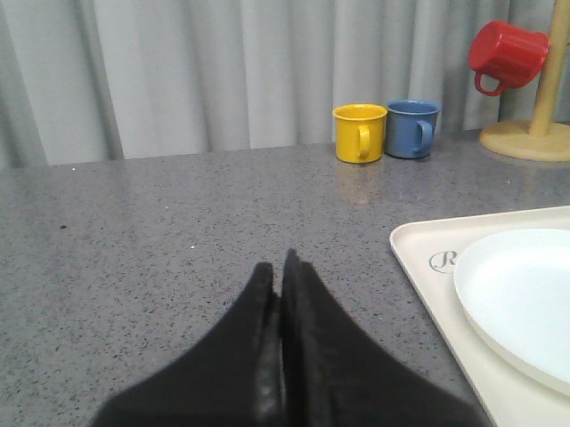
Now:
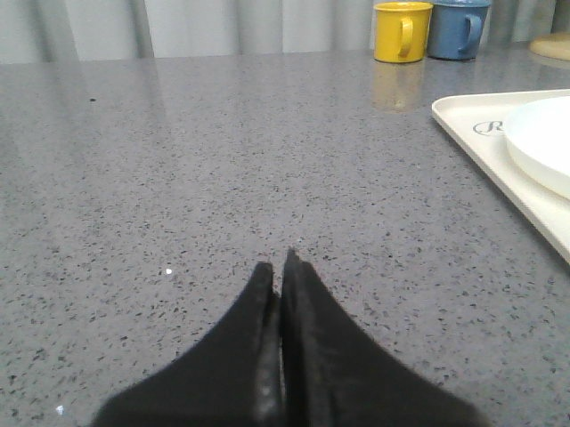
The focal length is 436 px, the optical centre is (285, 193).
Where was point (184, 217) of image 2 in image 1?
hidden
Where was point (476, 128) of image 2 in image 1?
[431, 262]
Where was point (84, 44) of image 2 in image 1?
[53, 151]
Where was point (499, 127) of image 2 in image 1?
[452, 260]
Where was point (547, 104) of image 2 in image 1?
[493, 240]
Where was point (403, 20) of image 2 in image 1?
[360, 128]
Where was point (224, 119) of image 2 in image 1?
[195, 252]
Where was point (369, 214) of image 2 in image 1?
hidden
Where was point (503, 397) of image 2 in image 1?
out of view
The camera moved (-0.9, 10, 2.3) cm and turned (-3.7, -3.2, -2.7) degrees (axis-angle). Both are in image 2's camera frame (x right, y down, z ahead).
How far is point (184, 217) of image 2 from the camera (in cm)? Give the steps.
Match in image 1: hidden, so can't triangulate
Depth by eye ≈ 27.2 cm
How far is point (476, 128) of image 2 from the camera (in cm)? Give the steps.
Match in image 1: (431, 262)
Lens distortion: small
With the camera's turn undone = (431, 262) rotated by (3.7, 3.2, 2.7) degrees = (454, 242)
Disparity in y = 242 - 128 = 114 px
Pixels from centre = 242 - 193 = 49 px
Depth = (focal length · move down - pixels from centre · move ahead) / disparity = (436 · 10 - 49 · 2.3) / 114 = (4360 - 112.7) / 114 = 4247.3 / 114 = 37.3 cm
